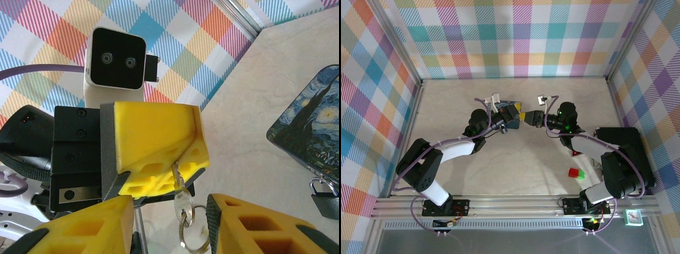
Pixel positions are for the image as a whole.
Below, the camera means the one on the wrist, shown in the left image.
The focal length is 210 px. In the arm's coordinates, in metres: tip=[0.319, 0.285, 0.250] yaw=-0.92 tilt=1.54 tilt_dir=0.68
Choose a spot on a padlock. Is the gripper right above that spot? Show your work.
Padlock: at (324, 195)
Spot straight below the gripper: (170, 205)
Offset right in the image ~ 0.037 m
Offset up in the image ~ 0.108 m
Image right, in the arm's axes = (cos(yaw), sin(yaw)) = (cos(-0.92), sin(-0.92)) = (0.606, -0.796)
Image up, in the arm's axes = (-sin(yaw), cos(yaw)) = (0.796, 0.606)
Move = offset right * image right + offset up * image up = 0.037 * (0.606, -0.796) + 0.108 * (0.796, 0.606) = (0.108, 0.036) m
New position = tip + move = (0.319, 0.285) + (0.108, 0.036) = (0.427, 0.321) m
Length of the move = sqrt(0.108**2 + 0.036**2) = 0.114 m
Lined up (within 0.02 m)? 0.114 >= 0.02, so no
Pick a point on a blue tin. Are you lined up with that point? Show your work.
Blue tin: at (310, 131)
Spot straight below the gripper: (170, 205)
Offset right in the image ~ 0.074 m
Offset up in the image ~ 0.146 m
Image right, in the arm's axes = (cos(yaw), sin(yaw)) = (cos(-0.92), sin(-0.92)) = (0.606, -0.796)
Image up, in the arm's axes = (-sin(yaw), cos(yaw)) = (0.796, 0.606)
Move = offset right * image right + offset up * image up = 0.074 * (0.606, -0.796) + 0.146 * (0.796, 0.606) = (0.161, 0.030) m
New position = tip + move = (0.319, 0.285) + (0.161, 0.030) = (0.480, 0.315) m
Length of the move = sqrt(0.161**2 + 0.030**2) = 0.164 m
Lined up (within 0.02 m)? 0.164 >= 0.02, so no
